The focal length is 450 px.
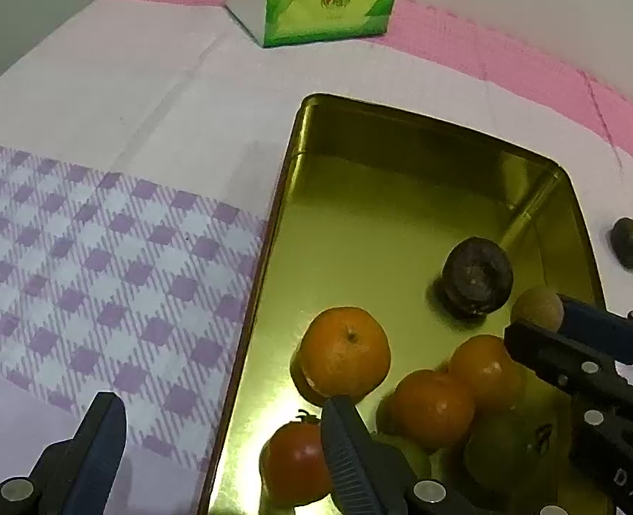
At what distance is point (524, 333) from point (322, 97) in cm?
16.4

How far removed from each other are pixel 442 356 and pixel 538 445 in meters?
0.070

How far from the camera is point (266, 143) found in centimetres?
28.6

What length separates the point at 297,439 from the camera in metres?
0.161

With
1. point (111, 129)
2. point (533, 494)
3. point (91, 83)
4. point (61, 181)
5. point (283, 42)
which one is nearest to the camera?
point (533, 494)

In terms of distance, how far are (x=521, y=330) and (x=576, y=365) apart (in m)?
0.033

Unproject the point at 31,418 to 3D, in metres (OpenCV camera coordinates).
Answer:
(-0.127, 0.074, 0.165)

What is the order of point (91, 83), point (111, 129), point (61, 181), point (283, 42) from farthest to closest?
point (283, 42) → point (91, 83) → point (111, 129) → point (61, 181)

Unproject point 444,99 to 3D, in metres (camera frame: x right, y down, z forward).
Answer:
(0.113, -0.133, 0.358)

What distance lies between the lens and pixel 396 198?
0.276m

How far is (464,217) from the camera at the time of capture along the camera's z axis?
0.915 ft

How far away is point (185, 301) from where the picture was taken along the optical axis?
21.3cm

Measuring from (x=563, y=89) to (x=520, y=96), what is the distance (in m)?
0.093

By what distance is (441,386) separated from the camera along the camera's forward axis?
181 millimetres

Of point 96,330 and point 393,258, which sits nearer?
point 96,330

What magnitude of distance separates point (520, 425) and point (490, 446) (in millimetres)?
17

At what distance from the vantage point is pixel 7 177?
238 mm

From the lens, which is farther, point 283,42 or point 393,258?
point 283,42

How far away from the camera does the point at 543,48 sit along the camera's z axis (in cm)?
47.5

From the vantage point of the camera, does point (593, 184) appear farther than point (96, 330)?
Yes

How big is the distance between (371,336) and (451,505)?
114mm

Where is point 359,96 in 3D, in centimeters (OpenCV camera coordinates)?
(3.8, -12.6, 33.8)

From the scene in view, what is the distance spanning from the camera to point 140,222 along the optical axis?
0.234m
